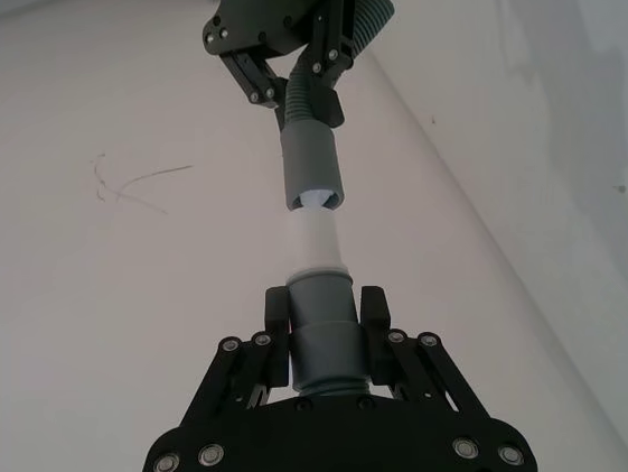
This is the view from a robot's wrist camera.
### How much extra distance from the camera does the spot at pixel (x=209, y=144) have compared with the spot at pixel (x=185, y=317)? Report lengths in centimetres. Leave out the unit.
8.5

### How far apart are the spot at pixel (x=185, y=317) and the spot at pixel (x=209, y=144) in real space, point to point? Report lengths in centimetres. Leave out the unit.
21.8

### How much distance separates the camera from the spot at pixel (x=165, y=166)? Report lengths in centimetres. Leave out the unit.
53.4

